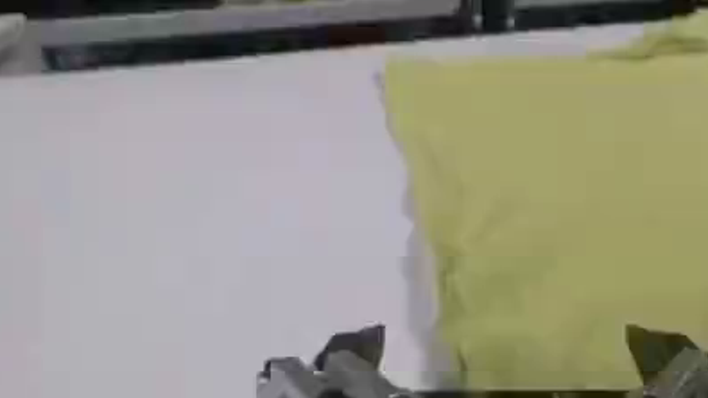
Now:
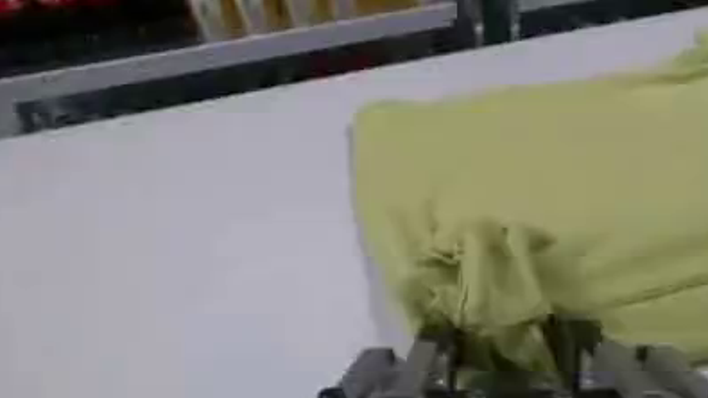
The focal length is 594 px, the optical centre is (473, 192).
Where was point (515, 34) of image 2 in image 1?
[510, 27]
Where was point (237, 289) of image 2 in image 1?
[243, 201]
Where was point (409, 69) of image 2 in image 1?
[402, 48]
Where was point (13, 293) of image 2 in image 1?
[70, 189]
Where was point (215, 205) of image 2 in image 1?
[230, 141]
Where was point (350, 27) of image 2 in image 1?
[359, 6]
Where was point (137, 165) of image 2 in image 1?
[166, 105]
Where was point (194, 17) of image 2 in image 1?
out of view
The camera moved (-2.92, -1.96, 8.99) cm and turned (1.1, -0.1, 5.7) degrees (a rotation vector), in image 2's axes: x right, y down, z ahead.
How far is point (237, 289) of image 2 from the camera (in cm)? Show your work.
Same point in image 1: (243, 201)
Lens distortion: small
With the camera's turn undone = (243, 201) rotated by (-1.1, 0.1, -5.7) degrees = (247, 235)
Parallax in y = 235 − 289 = -54 px
Pixels from centre = 235 − 192 = 43 px
Depth = (focal length × move down − pixels from centre × move ahead) ÷ parallax = (594 × (-1.96) − 43 × 8.99) ÷ (-54) = (-1164.24 − 386.57) ÷ (-54) = -1550.81 ÷ (-54) = 28.7 cm
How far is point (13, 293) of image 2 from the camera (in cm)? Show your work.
Same point in image 1: (70, 189)
Lens distortion: small
With the camera's turn undone = (70, 189) rotated by (-1.1, 0.1, -5.7) degrees = (73, 240)
Parallax in x = 73 − 13 = 60 px
Pixels from centre = 73 − 473 = -400 px
Depth = (focal length × move right − pixels from centre × move ahead) ÷ parallax = (594 × (-2.92) − (-400) × 8.99) ÷ 60 = (-1734.48 − (-3596)) ÷ 60 = 1861.52 ÷ 60 = 31.0 cm
